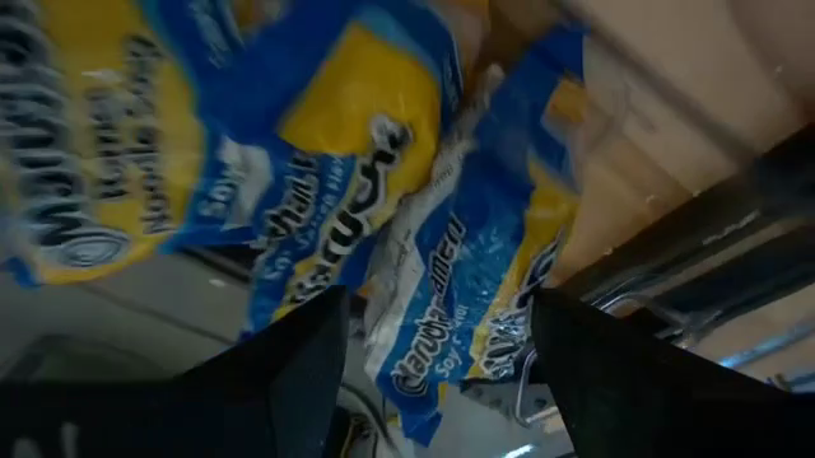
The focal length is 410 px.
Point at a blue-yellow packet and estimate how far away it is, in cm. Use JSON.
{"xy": [479, 228], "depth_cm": 8.6}
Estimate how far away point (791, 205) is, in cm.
18.4
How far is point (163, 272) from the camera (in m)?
0.264
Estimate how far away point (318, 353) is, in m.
0.078
